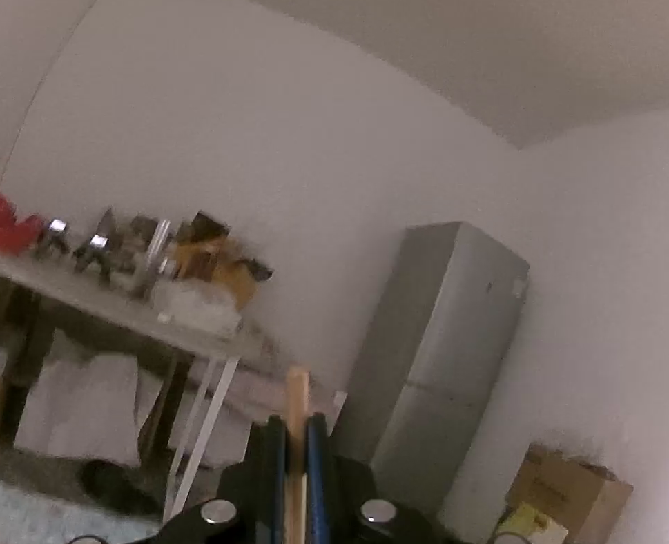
1. Distance of the spot at pixel x=607, y=372 relative to the spot at pixel x=38, y=128?
(1) 3.26m (2) 6.21m
1
2. distance camera the spot at pixel x=232, y=279
(1) 3.39m (2) 1.96m
2
3. From where this photo was taken, how far away is the spot at pixel x=249, y=366?
(1) 2.17m (2) 4.34m
1
4. From the spot at pixel x=232, y=279, how far is the spot at pixel x=231, y=248?
(1) 0.10m (2) 0.18m
2
5. Can you tell how far the spot at pixel x=477, y=375 is from the camera?
(1) 2.20m (2) 10.02m (3) 1.03m (4) 4.69m
1
6. What distance is there between the spot at pixel x=607, y=284 and the spot at pixel x=477, y=375?
(1) 0.88m (2) 1.65m (3) 5.81m (4) 3.10m
1
7. Work out how far the spot at pixel x=38, y=128 is from the camera's viewpoint.
(1) 1.19m (2) 1.94m (3) 0.73m
2
